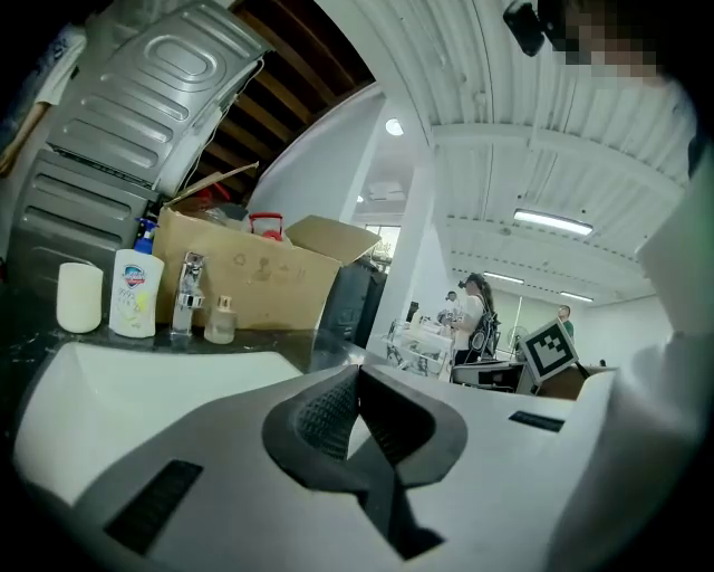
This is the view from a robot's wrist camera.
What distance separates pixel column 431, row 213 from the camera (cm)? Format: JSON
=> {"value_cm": 169.3}
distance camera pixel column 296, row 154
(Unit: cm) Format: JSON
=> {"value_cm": 151.1}
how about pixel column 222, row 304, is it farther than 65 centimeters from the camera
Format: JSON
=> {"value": false}
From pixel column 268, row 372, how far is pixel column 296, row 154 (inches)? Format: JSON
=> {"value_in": 81.6}
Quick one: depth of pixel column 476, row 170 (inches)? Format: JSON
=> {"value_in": 66.5}
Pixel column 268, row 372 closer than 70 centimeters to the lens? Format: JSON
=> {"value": true}
